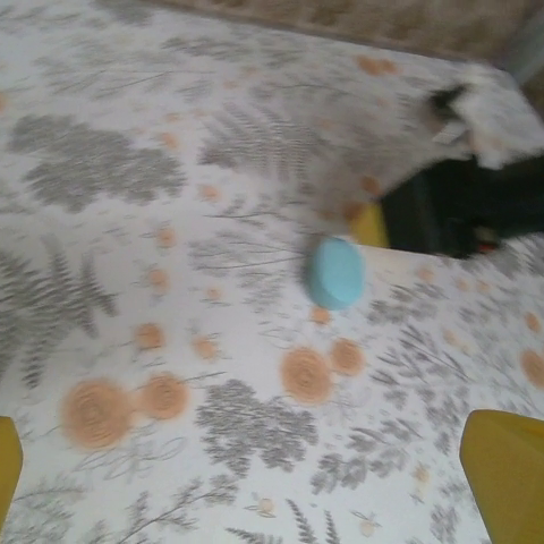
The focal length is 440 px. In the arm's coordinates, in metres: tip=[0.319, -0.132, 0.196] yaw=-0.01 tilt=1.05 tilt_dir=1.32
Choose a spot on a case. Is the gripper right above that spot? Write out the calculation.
Case: at (336, 272)
Spot straight below the gripper: (110, 497)
Error right in the image ≈ 0.146 m
Error up in the image ≈ 0.158 m
Image right, in the arm's axes = (cos(yaw), sin(yaw)) = (cos(-0.01), sin(-0.01)) = (1.000, -0.010)
Image up, in the arm's axes = (-sin(yaw), cos(yaw)) = (0.010, 1.000)
Move = error right × image right + error up × image up = 0.146 × (1.000, -0.010) + 0.158 × (0.010, 1.000) = (0.148, 0.157) m
Goal = tip + move = (0.319, -0.132) + (0.148, 0.157) = (0.467, 0.025) m
Length of the move = √(0.148² + 0.157²) = 0.216 m
Lined up (within 0.02 m)? 0.216 ≥ 0.02, so no
